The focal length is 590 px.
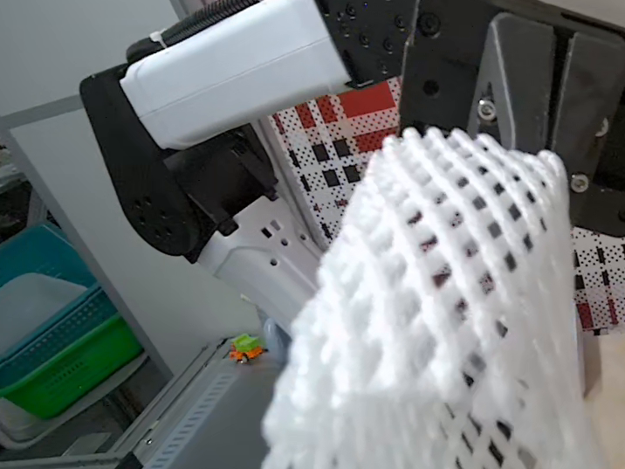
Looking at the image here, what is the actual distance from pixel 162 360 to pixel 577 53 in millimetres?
1093

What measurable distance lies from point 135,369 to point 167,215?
0.916 m

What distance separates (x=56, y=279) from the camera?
138.5 cm

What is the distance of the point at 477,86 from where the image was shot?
0.631ft

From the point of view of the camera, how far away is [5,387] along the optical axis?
3.997 feet

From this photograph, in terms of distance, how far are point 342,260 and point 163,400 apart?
3.095 feet

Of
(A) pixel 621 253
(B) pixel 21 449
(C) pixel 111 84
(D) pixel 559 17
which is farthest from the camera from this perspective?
(B) pixel 21 449

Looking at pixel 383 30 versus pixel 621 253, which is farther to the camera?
pixel 621 253

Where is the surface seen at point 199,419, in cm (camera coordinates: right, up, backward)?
(-14.1, -24.0, -90.4)

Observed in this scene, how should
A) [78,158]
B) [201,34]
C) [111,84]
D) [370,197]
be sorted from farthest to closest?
[78,158] > [111,84] > [201,34] > [370,197]

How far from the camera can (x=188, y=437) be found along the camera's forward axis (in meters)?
0.881

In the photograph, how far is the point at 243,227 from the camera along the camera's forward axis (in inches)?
18.78

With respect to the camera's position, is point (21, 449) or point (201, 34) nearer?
point (201, 34)

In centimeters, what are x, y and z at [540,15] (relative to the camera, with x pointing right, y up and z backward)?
(7.2, 6.6, -18.0)

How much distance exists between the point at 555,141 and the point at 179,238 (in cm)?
36.0

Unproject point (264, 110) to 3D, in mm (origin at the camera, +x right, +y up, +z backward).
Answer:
(-23, 70, -391)

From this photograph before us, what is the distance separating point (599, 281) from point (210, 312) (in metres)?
0.636

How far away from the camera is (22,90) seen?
1.004 meters

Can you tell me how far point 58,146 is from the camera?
103.3cm

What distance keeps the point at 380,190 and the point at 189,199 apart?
0.347 m

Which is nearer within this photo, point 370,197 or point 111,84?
point 370,197

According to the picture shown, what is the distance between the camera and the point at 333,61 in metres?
0.332

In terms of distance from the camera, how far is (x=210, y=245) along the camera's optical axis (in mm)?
481
